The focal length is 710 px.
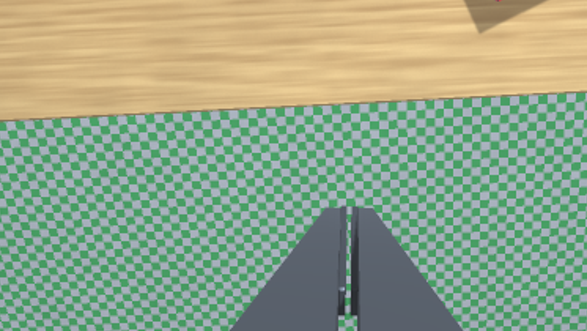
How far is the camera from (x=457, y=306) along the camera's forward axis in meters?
1.422

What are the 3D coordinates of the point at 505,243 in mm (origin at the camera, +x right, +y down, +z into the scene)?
(416, 153, 1359)

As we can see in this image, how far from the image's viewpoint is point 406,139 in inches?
50.75

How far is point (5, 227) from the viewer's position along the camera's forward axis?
4.650ft

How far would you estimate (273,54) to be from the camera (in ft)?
1.511

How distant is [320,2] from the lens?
17.52 inches

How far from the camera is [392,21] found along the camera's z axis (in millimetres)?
446

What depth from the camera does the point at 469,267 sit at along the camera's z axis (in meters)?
1.385

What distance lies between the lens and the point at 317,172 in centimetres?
132.7

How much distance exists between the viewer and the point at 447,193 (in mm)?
1326
